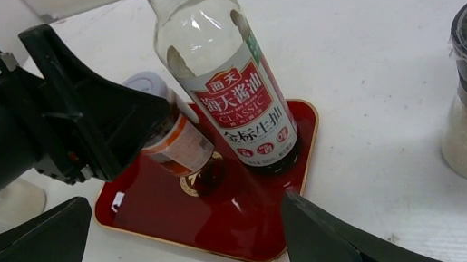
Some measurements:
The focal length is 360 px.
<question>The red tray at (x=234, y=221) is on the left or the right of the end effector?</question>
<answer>right</answer>
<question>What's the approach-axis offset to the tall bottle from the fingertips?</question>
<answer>11.5cm</answer>
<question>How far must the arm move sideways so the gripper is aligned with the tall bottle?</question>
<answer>1.2cm right</answer>
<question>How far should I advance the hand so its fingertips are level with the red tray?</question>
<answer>9.1cm</answer>
